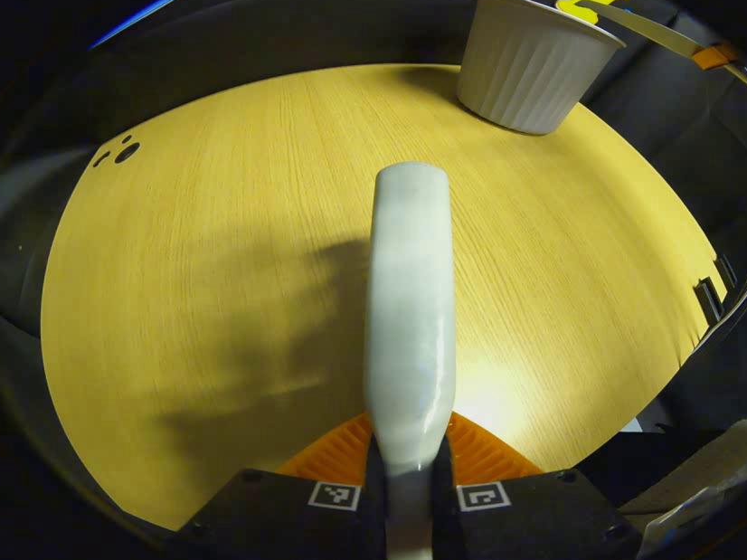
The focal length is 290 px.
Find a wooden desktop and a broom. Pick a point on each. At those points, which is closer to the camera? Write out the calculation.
Wooden desktop: at (206, 248), depth ≈ 21.7 cm
Broom: at (411, 312), depth ≈ 10.5 cm
Depths: 10.5 < 21.7
Closer to the camera: broom
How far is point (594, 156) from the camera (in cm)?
36.5
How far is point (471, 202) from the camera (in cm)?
27.5
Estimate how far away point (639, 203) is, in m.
0.339
